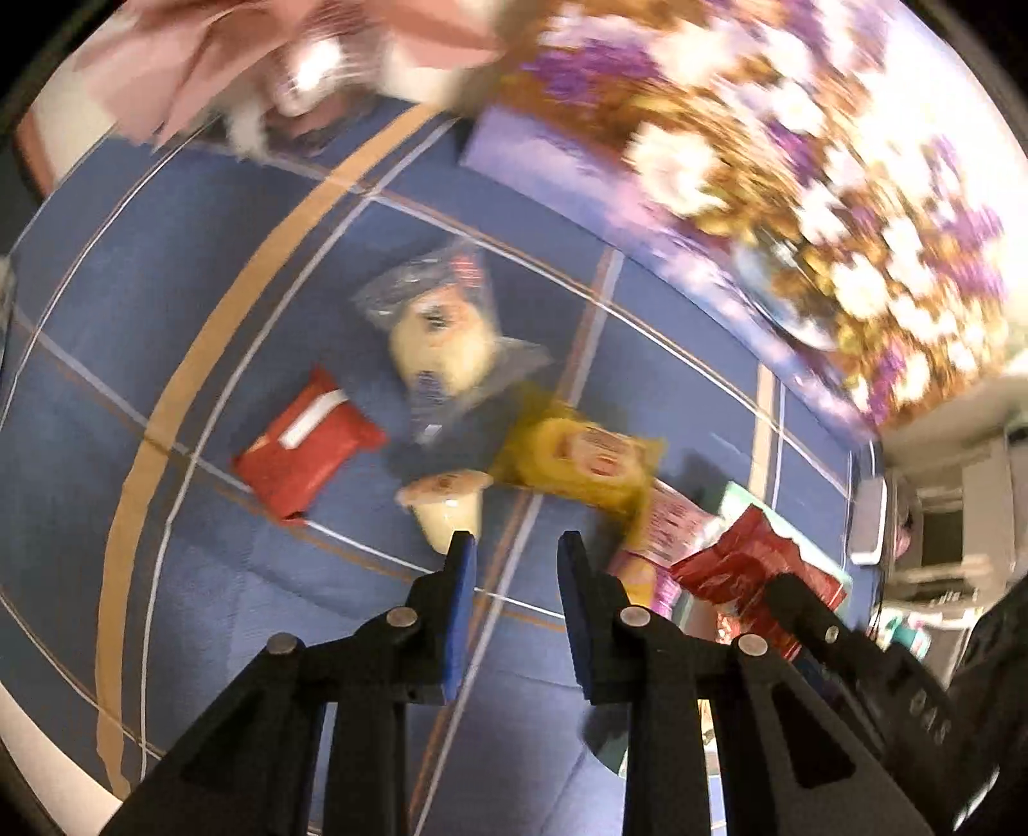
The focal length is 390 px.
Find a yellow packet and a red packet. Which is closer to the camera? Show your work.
Yellow packet: at (554, 451), depth ≈ 20.9 cm
Red packet: at (305, 445), depth ≈ 18.0 cm
Depths: 18.0 < 20.9
Closer: red packet
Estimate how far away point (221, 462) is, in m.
0.180
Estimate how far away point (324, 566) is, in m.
0.191
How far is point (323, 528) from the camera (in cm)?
19.6
